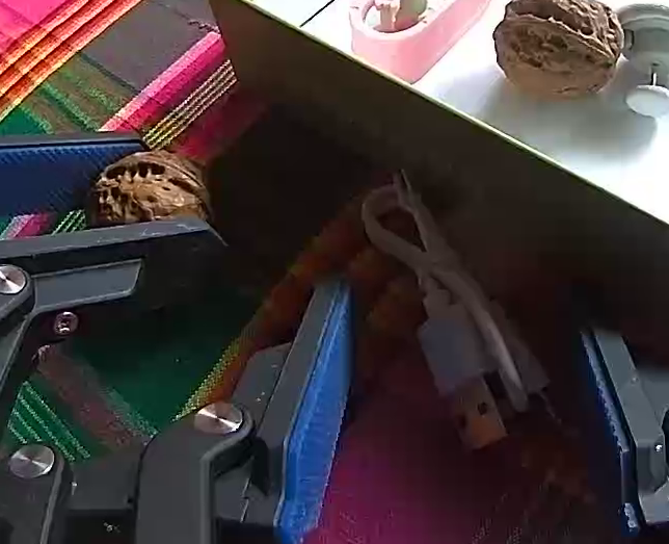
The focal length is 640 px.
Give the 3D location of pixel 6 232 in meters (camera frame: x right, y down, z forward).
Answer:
(-0.090, -0.006, 0.159)

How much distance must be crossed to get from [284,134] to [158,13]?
75 mm

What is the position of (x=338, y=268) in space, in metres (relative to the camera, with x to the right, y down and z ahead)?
(0.001, -0.001, 0.139)

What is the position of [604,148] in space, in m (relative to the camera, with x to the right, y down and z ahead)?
(0.064, -0.028, 0.141)

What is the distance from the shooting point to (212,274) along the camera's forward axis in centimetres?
13.0

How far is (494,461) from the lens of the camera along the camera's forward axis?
0.12 metres

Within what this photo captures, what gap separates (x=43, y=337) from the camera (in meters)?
0.10

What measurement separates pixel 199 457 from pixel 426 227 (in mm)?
71

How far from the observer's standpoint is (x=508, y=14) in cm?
14.0

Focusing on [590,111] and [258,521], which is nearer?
[258,521]

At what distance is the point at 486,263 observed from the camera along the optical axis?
132 millimetres

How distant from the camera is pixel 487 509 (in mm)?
112

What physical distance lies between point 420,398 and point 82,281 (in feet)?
0.22

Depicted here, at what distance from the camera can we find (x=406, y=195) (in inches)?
5.40

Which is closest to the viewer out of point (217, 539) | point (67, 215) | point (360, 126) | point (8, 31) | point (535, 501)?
point (217, 539)

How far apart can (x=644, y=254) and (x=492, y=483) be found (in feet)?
0.17

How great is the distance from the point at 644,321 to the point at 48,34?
0.20m

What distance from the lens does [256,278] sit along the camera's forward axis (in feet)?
0.47

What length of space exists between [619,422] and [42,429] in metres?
0.12

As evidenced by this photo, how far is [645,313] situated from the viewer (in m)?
0.11

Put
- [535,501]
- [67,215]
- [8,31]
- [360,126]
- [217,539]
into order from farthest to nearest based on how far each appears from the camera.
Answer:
[8,31]
[67,215]
[360,126]
[535,501]
[217,539]

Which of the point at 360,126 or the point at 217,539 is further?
the point at 360,126

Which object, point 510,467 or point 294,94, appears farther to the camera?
point 294,94
